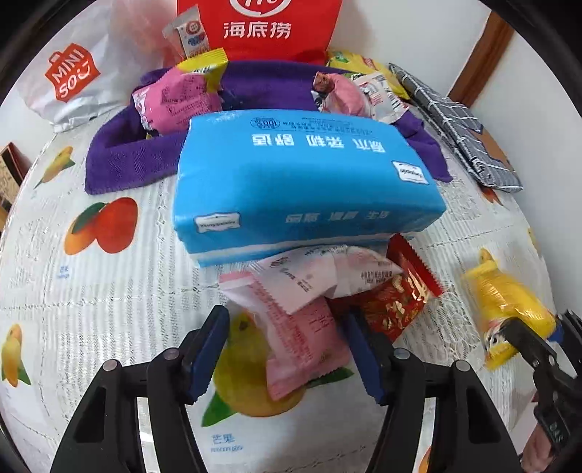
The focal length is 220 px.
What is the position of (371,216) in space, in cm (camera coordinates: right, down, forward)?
(4.3, -1.8, 10.7)

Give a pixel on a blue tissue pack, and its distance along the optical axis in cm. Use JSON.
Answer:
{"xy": [302, 175], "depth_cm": 9.7}

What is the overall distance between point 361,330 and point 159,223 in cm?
14.4

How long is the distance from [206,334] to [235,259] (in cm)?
5.1

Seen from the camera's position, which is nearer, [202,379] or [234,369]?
[202,379]

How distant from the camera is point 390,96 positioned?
0.206 meters

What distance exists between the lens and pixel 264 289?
10.1cm

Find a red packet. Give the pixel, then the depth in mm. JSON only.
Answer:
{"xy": [397, 302], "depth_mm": 114}

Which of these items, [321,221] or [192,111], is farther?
[192,111]

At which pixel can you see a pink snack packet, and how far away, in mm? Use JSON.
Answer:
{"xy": [302, 342], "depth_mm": 98}

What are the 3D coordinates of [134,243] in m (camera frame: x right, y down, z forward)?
(-0.108, -0.006, 0.132)

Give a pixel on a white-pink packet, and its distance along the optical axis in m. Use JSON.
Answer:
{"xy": [309, 277], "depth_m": 0.099}

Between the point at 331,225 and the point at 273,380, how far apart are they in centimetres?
8.1

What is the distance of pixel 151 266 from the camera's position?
0.127 metres

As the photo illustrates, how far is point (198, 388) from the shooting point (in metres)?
0.067

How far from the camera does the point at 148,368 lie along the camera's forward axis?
6.2 centimetres

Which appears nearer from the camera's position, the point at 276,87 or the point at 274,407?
the point at 274,407

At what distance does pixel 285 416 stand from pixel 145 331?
94 mm

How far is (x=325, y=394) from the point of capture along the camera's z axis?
0.345ft

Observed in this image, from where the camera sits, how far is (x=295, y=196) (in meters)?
0.093

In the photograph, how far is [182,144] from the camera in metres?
0.138
